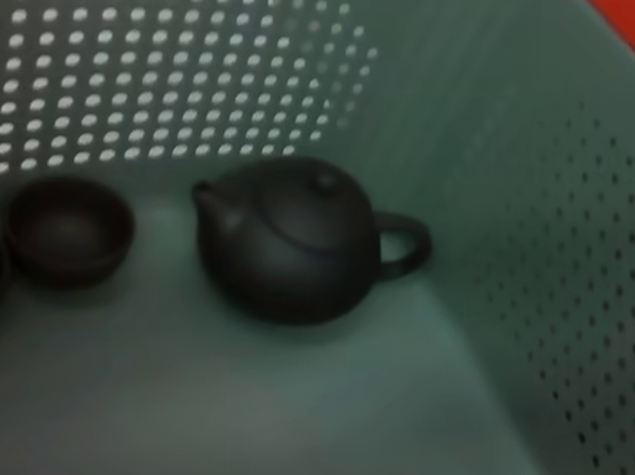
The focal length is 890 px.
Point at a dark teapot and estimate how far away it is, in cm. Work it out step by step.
Location: (290, 230)
Endpoints: (208, 272), (374, 211)
Size in pixels = √((374 − 208)² + (272 − 211)²) = 177 px
Physical size ≈ 7.4 cm
Depth = focal length × physical size ÷ size in pixels = 890 × 7.4 ÷ 177 = 37.2 cm
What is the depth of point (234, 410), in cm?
34.9
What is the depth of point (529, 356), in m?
0.381
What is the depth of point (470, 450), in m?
0.379
